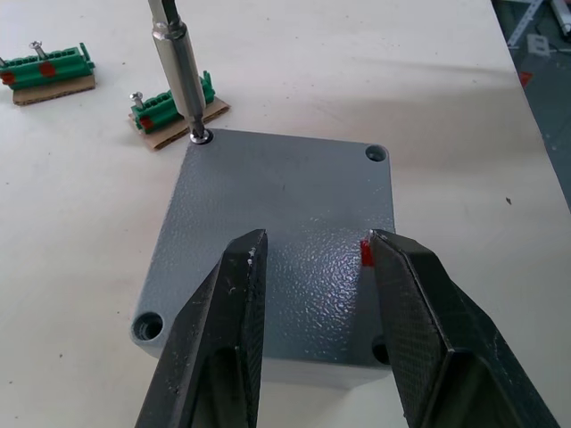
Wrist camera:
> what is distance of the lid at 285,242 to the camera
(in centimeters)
Around 10.6 cm.
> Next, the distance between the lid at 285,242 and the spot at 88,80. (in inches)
Roughly 7.3 in.
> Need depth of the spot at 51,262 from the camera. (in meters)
About 0.159 m from the camera.
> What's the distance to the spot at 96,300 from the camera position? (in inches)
Around 5.9 in.
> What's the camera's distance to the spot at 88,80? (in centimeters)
I'd estimate 21.4 cm.
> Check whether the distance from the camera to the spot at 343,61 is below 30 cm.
Yep
